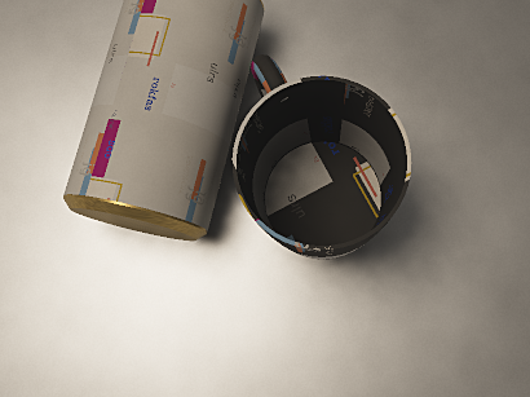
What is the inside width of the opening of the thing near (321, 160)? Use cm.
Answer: about 6.8 centimeters
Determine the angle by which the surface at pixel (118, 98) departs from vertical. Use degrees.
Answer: about 67°
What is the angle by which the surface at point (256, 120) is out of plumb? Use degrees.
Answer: about 2°
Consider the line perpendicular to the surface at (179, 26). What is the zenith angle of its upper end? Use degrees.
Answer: about 8°
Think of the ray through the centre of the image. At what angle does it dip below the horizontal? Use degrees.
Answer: about 78°
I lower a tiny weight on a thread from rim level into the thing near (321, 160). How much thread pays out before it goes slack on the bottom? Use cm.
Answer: about 7.9 centimeters
